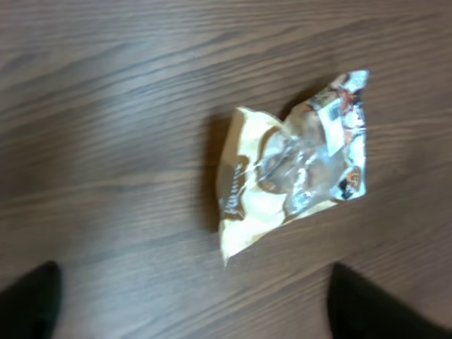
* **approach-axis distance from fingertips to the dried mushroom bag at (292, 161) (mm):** 206
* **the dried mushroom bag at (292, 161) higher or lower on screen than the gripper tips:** higher
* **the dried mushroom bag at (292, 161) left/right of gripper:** right
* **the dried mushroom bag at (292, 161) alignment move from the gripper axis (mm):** 97 to the right / 53 down
